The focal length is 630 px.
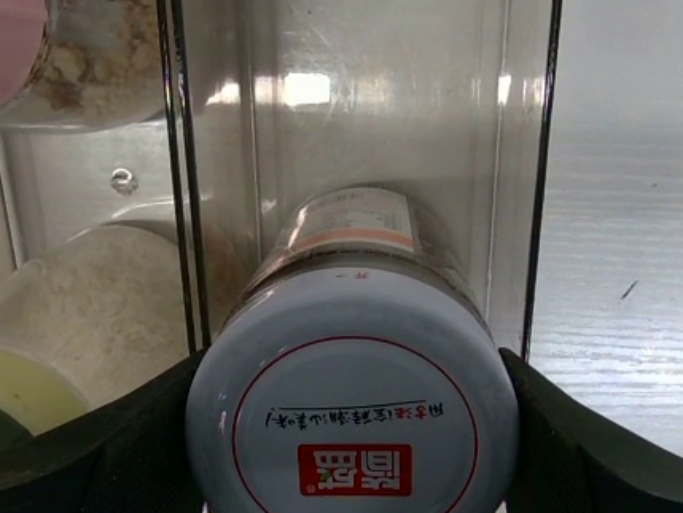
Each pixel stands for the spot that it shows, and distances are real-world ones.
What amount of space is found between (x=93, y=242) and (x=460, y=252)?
0.374 feet

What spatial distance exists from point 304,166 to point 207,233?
1.51 inches

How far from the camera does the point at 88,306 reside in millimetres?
163

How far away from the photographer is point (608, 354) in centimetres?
20.4

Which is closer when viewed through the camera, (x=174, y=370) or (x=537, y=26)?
(x=174, y=370)

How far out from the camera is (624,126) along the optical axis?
0.182 m

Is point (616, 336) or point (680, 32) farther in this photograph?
point (616, 336)

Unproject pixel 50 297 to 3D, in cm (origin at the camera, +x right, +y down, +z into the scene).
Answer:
(-7.3, 1.0, 16.2)

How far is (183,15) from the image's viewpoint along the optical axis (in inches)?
7.24

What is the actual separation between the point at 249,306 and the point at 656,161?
13.8 cm

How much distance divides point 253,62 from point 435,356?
0.119 m

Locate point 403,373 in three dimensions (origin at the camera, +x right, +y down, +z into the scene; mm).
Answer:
(11, 20, 105)

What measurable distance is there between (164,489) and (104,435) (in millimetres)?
22

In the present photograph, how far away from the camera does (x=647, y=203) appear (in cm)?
18.8

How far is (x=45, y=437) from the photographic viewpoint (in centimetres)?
9.3

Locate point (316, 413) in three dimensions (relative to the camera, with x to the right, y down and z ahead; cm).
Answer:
(-0.4, 2.7, 10.8)

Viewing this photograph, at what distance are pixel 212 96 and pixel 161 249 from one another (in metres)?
0.050

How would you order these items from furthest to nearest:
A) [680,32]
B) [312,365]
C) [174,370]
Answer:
[680,32] → [174,370] → [312,365]

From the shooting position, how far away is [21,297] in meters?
0.162

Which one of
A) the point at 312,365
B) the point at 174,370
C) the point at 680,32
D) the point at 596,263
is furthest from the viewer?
the point at 596,263

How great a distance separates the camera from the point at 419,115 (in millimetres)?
187

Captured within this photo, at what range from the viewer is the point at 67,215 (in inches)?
8.13
